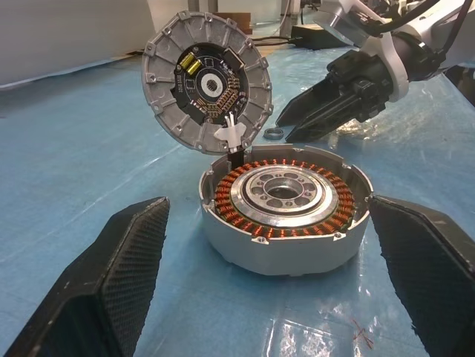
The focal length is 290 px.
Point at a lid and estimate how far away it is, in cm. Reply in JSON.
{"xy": [206, 85], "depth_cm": 19.0}
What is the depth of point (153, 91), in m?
0.167
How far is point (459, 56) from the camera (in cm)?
25.6
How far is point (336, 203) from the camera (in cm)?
15.5
